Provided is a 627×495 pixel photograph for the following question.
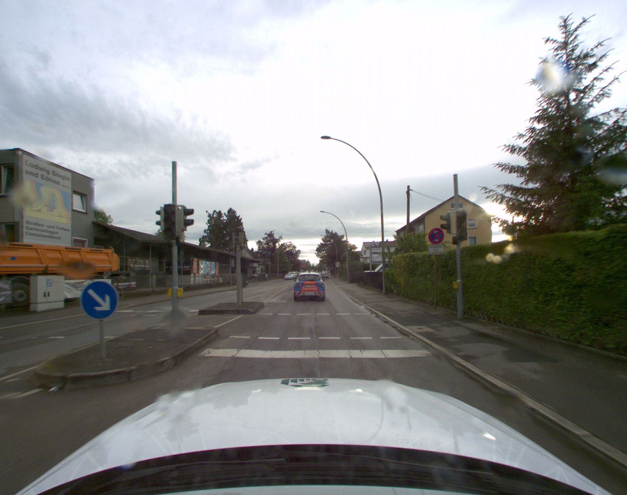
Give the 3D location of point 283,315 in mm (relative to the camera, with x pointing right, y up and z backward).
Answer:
(-1102, -2428, -10159)

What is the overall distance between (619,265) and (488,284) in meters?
3.22

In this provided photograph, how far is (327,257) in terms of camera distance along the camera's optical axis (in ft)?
251

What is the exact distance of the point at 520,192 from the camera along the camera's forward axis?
1135 cm

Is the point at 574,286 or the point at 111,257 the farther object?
the point at 111,257

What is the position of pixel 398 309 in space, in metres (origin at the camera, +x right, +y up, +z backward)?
(3.21, -2.37, -11.10)

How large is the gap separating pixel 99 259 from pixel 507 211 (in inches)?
754

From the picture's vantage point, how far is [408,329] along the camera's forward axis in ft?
24.0

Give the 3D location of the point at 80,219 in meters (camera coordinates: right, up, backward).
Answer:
(-16.06, 1.89, -19.29)

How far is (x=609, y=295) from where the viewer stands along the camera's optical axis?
467cm

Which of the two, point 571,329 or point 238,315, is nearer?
point 571,329

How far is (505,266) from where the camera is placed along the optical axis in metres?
6.99

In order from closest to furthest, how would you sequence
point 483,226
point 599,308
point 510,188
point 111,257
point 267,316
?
point 599,308 < point 267,316 < point 510,188 < point 111,257 < point 483,226

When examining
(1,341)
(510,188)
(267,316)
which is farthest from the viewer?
(510,188)

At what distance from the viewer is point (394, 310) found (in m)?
10.7

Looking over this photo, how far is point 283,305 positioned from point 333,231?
64.7 m

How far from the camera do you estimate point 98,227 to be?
20.8 meters

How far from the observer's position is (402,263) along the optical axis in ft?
46.4

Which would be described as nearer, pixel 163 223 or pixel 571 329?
pixel 571 329

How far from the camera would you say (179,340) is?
18.1 feet

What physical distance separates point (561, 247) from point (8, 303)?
1613 cm

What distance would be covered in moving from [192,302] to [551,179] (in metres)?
16.6

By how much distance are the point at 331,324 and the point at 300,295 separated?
656 centimetres
